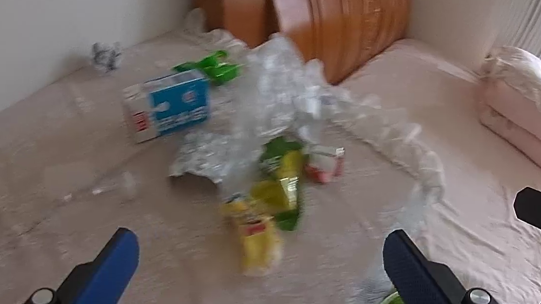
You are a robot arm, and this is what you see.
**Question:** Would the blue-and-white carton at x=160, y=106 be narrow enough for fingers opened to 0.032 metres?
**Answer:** No

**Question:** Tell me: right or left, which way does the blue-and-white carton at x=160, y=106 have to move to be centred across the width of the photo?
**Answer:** Right

